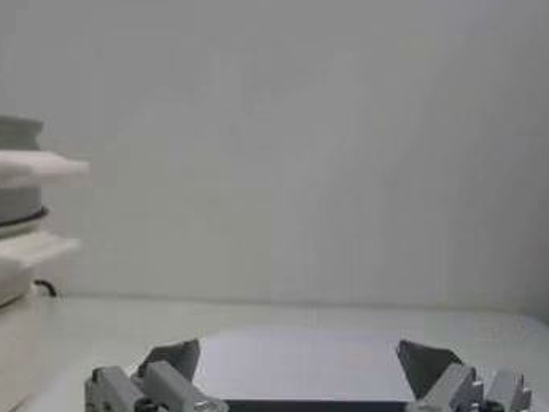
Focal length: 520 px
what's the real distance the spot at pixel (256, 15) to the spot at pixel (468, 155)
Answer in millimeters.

The spot at pixel (256, 15) and the spot at pixel (468, 155) are 319 mm apart.

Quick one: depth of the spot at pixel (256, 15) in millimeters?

The estimated depth of the spot at pixel (256, 15) from the camera is 653 mm.

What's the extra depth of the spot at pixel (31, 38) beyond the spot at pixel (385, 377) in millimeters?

Along the optical axis, the spot at pixel (31, 38) is offset behind the spot at pixel (385, 377) by 198 mm.

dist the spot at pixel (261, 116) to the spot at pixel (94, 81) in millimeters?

Measured in 3D, the distance from the spot at pixel (261, 116) to the spot at pixel (94, 81) is 219 mm.

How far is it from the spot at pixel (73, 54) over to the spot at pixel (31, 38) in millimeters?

The spot at pixel (73, 54) and the spot at pixel (31, 38) sit about 59 mm from each other.

